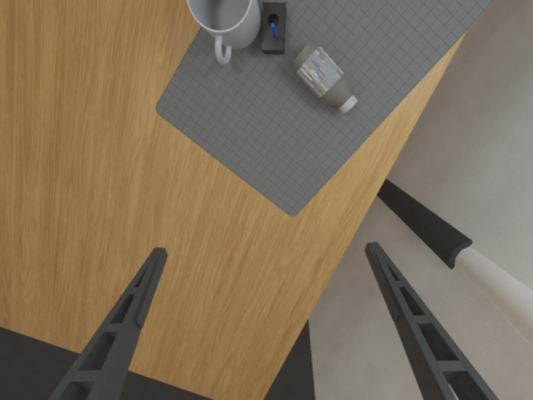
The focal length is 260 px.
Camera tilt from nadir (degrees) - 20°
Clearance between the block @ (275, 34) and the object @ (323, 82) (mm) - 24 mm
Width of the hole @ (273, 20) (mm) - 18 mm
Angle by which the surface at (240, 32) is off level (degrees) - 90°
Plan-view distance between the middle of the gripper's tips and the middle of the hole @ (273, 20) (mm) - 203 mm
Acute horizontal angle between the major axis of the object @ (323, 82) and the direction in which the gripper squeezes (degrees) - 45°
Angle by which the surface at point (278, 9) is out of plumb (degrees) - 90°
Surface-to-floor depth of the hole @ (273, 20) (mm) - 20 mm
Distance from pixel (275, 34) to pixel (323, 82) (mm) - 105 mm
